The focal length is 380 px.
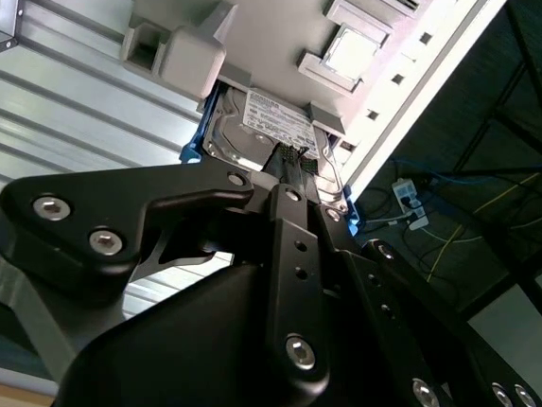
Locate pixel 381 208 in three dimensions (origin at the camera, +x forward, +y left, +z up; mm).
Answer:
(1409, -417, -19)

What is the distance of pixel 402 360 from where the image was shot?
73 millimetres

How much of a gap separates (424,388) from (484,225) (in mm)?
1554

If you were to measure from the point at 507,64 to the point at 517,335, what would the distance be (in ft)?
3.473

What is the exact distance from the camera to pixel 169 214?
93 mm

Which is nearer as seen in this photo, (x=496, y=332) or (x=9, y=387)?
(x=9, y=387)

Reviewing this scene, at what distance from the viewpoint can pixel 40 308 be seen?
2.66 inches

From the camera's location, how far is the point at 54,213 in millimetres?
71

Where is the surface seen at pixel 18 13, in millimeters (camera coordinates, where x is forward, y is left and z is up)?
(305, 210, 158)

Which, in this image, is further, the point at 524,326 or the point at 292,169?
the point at 524,326

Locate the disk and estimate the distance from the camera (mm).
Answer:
(264, 125), 270 mm

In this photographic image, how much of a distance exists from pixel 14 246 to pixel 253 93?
26.8 cm

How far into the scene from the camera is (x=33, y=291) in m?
0.068

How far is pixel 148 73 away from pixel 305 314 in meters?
0.274

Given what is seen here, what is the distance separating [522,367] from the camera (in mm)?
1440

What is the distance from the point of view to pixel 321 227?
0.121 meters

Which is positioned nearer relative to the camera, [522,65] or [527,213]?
[522,65]

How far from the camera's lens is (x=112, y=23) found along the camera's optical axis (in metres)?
0.314
